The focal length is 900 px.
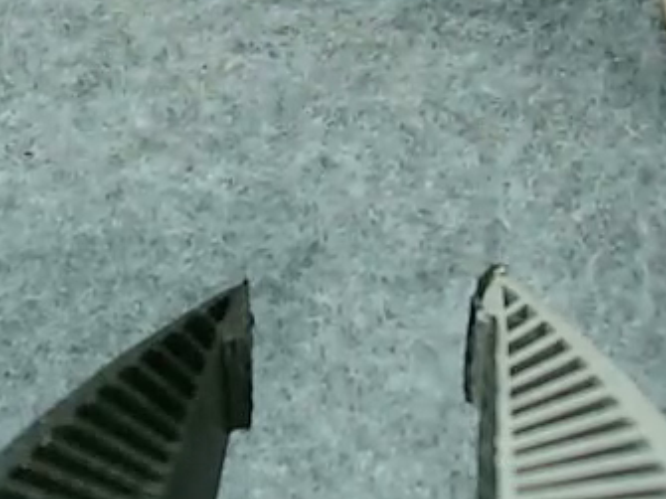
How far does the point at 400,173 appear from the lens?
0.18 meters

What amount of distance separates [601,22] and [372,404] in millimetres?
87

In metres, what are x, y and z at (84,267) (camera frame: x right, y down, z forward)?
(-0.050, 0.004, 0.179)

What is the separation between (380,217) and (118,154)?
5.5 centimetres

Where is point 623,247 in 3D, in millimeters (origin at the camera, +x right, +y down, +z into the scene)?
(54, -1, 171)

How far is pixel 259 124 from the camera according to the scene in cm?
17.9

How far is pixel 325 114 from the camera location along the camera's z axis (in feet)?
0.58

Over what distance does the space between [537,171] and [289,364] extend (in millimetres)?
60

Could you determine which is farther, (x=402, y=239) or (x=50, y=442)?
(x=402, y=239)

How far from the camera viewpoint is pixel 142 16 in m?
0.18

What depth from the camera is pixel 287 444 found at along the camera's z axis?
172 mm

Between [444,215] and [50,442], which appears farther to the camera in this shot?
[444,215]

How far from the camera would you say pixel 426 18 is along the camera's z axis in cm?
17.9

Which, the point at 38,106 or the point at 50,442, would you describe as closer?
the point at 50,442

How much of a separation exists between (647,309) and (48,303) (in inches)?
4.52

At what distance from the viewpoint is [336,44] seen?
0.18m

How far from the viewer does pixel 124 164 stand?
0.18 meters

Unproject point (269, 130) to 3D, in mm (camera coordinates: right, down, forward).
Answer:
(-13, -24, 179)

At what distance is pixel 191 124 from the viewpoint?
18.0cm

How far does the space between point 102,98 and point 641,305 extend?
11.3 centimetres

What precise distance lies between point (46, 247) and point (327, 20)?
7.3cm
